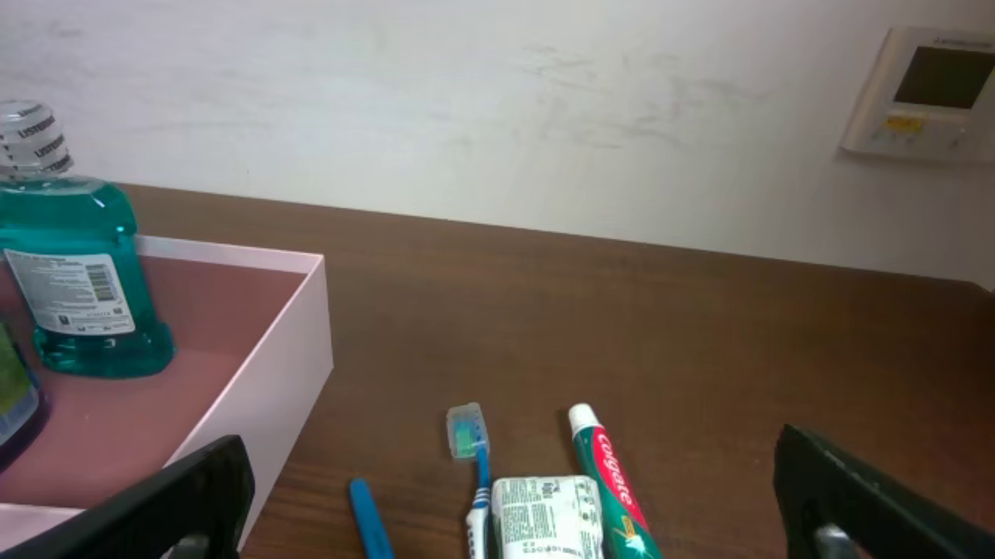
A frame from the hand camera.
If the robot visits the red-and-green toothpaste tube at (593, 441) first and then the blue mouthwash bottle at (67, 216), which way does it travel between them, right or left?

Left

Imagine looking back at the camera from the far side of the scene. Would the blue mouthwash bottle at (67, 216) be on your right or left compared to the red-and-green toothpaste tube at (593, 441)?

Right

